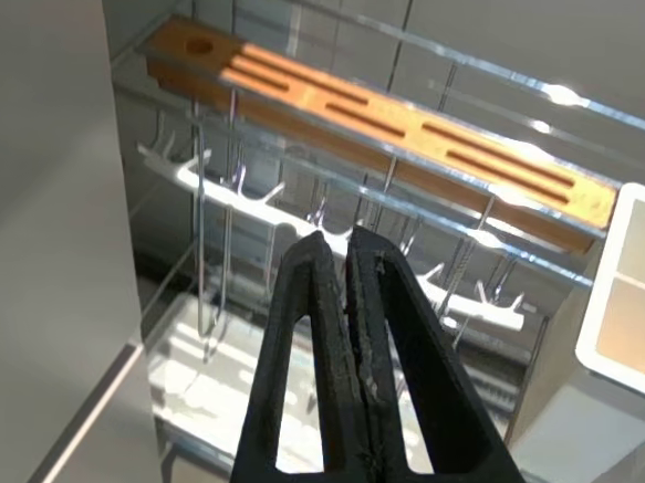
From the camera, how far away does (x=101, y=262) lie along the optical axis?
44.2 cm

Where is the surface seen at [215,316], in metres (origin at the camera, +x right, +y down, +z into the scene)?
(-0.130, 0.090, 0.839)

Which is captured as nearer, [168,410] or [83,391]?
[83,391]

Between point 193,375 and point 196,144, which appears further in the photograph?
point 193,375

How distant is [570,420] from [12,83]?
0.380 m

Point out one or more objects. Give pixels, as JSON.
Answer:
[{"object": "rack", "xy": [415, 93]}]

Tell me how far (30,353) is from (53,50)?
0.574ft

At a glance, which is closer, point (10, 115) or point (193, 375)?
point (10, 115)

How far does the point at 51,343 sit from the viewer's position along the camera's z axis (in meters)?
0.414

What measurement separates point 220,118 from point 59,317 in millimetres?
220

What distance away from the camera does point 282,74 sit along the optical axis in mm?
543

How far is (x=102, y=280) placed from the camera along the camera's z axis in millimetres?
451

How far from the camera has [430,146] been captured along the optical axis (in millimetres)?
513

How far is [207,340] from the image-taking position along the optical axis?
84.4cm

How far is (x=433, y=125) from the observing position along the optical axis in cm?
52.7

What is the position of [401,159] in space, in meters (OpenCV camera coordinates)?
(0.053, -0.057, 0.513)

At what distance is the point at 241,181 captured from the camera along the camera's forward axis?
1.860 ft

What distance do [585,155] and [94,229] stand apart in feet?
1.612
